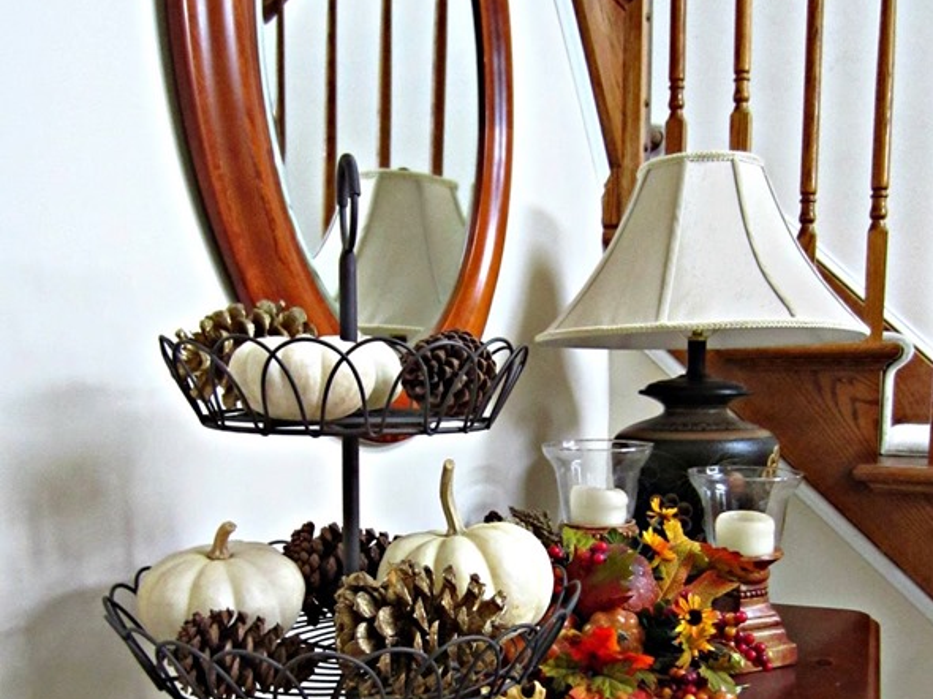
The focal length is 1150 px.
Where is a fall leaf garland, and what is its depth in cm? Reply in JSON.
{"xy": [642, 677], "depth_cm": 100.4}
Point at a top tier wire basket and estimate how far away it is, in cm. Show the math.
Pixel: (345, 383)
Edge pixels: (174, 380), (513, 386)
Apparent size = √((513 − 174)² + (386 − 380)²) = 339 px
Actual size ≈ 20.4 cm
Distance from the camera = focal length × actual size / apparent size = 1150 × 20.4 / 339 = 69.2 cm
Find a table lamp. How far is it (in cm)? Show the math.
Pixel: (701, 299)
Edge pixels: (688, 530), (717, 151)
Apparent size = √((717 − 688)² + (530 − 151)²) = 380 px
Actual size ≈ 48.0 cm
Distance from the camera = focal length × actual size / apparent size = 1150 × 48.0 / 380 = 145.3 cm
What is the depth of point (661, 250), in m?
1.45
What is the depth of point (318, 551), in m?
0.80
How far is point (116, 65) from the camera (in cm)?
77.2
